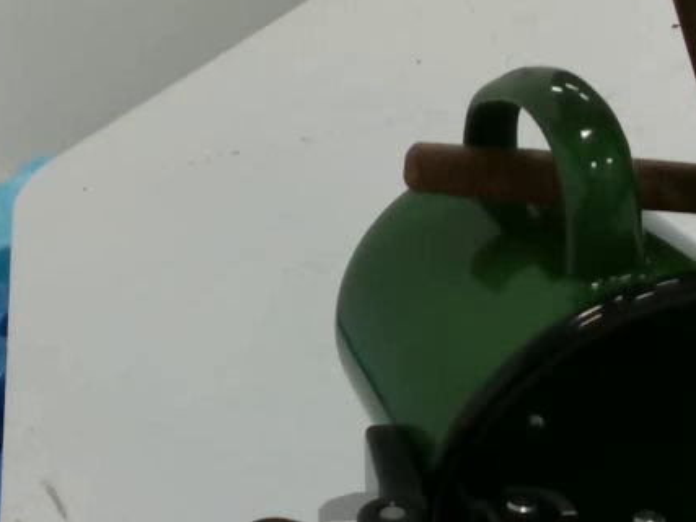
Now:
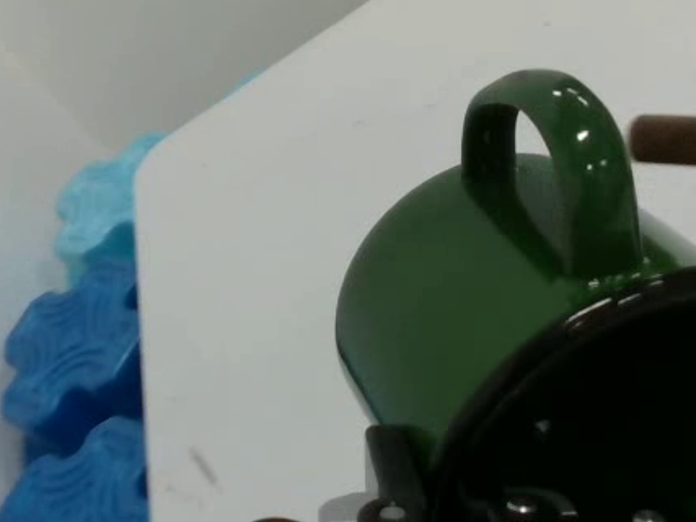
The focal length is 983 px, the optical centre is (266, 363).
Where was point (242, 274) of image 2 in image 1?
[111, 303]
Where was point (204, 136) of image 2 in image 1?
[85, 161]
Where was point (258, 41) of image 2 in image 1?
[160, 70]
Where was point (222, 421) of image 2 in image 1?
[78, 453]
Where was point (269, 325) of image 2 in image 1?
[133, 355]
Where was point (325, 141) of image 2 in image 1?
[201, 170]
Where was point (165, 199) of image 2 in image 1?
[42, 224]
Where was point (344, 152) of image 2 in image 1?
[219, 182]
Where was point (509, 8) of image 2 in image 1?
[383, 47]
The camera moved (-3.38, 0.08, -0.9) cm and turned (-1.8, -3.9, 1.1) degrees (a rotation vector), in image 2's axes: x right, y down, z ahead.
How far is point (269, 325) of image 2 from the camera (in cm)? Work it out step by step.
Same point in image 1: (133, 355)
Lens distortion: small
Corrected for the turn = (133, 355) rotated by (1.8, 3.9, -1.1) degrees = (200, 326)
Parallax in x = 200 − 269 = -69 px
Pixels from centre = 200 − 266 = -66 px
Depth = (focal length × move right − pixels from centre × move ahead) / parallax = (983 × (-3.38) − (-66) × (-0.9)) / (-69) = (-3322.54 − 59.4) / (-69) = -3381.94 / (-69) = 49.0 cm
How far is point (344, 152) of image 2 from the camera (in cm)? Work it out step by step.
Same point in image 1: (219, 182)
Lens distortion: small
Corrected for the turn = (219, 182) rotated by (1.8, 3.9, -1.1) degrees = (282, 150)
Parallax in x = 282 − 344 = -62 px
Pixels from centre = 282 − 266 = 16 px
Depth = (focal length × move right − pixels from centre × move ahead) / parallax = (983 × (-3.38) − 16 × (-0.9)) / (-62) = (-3322.54 − (-14.4)) / (-62) = -3308.14 / (-62) = 53.4 cm
